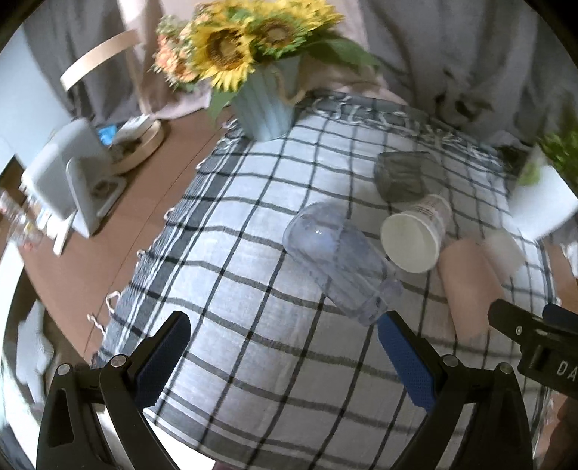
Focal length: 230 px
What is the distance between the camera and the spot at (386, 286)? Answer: About 7.4 inches
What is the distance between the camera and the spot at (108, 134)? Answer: About 20.5 inches
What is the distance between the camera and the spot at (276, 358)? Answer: About 8.3 inches
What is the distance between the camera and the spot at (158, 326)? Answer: About 9.0 inches
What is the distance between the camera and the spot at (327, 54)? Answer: About 12.1 inches
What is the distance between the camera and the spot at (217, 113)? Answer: About 10.0 inches
